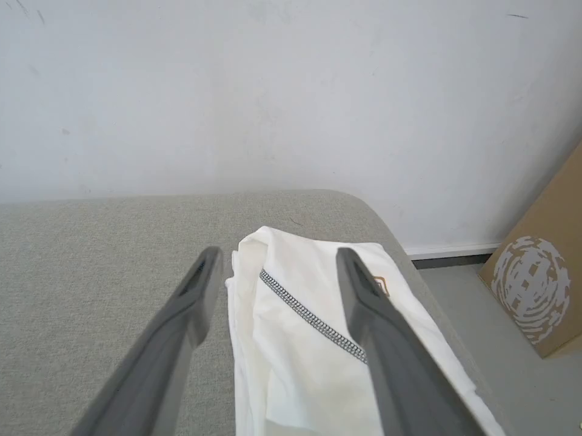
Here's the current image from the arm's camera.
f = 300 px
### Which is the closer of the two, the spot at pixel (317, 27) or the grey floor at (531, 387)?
The spot at pixel (317, 27)

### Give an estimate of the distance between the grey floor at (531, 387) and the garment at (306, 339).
About 0.650 meters

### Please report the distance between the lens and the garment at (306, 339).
About 0.217 meters

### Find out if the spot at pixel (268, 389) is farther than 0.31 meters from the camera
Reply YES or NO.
NO

